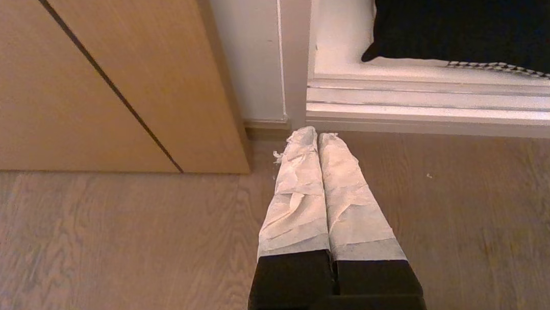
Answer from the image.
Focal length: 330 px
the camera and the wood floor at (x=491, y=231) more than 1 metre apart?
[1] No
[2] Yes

1

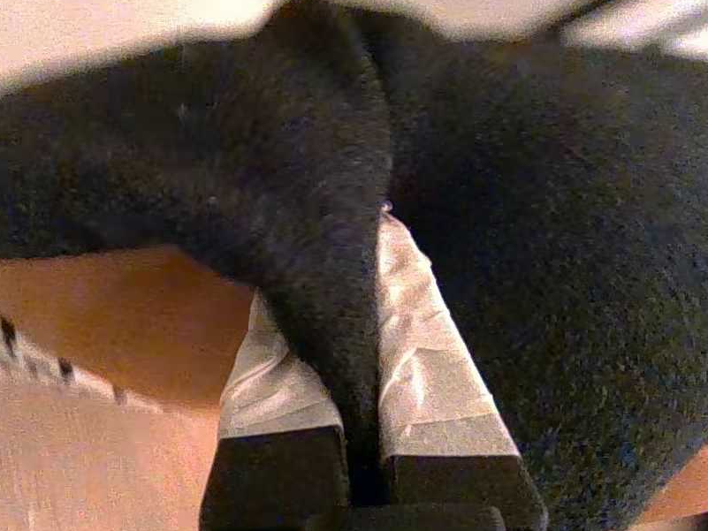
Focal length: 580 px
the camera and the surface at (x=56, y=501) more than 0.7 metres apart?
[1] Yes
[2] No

2

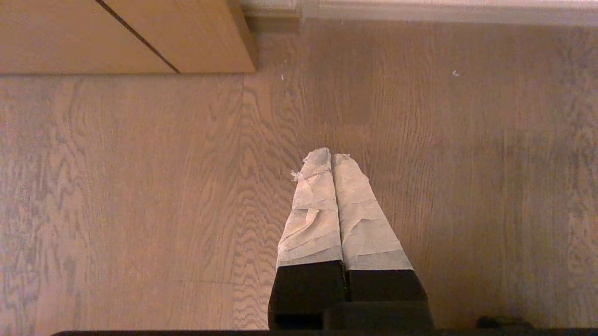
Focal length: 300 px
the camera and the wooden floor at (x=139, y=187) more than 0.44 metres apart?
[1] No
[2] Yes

2

